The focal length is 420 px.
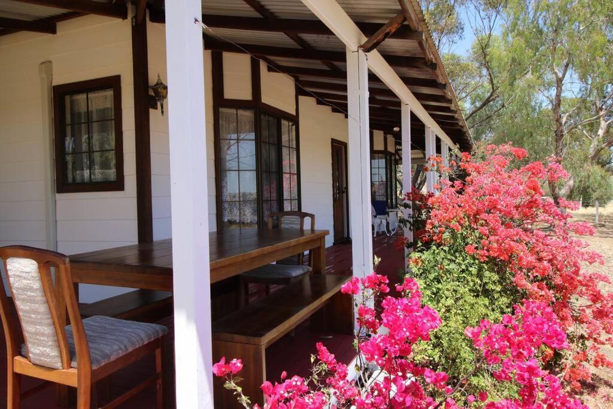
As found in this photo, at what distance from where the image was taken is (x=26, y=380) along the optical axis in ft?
8.38

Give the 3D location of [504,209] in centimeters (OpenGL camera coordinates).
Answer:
(154, -4, -325)

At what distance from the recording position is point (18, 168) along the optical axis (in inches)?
175

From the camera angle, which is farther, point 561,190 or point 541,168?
point 561,190

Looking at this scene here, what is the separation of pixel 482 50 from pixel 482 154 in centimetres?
911

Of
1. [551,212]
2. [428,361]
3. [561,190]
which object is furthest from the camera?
[561,190]

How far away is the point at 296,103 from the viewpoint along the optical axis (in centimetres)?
627

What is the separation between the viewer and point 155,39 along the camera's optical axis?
12.8ft

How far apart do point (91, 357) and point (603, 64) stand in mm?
13123

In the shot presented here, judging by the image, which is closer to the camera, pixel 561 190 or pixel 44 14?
pixel 44 14

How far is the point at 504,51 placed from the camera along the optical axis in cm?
1273

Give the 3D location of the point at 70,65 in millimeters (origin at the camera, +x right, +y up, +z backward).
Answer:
(-2295, 1349, -4062)

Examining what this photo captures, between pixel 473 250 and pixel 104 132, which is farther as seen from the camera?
pixel 104 132

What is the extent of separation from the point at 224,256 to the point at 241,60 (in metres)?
3.43

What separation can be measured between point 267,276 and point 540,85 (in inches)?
472

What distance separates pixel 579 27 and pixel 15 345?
13726 millimetres

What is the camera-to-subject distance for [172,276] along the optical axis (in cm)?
187

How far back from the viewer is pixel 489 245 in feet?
10.1

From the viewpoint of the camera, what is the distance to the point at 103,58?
12.7 ft

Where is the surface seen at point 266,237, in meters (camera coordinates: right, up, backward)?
(-0.30, -0.24, -3.08)

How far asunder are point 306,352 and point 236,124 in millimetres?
2867

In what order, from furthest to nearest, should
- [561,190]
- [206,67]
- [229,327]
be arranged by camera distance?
[561,190] > [206,67] > [229,327]

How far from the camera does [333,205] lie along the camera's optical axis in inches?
318
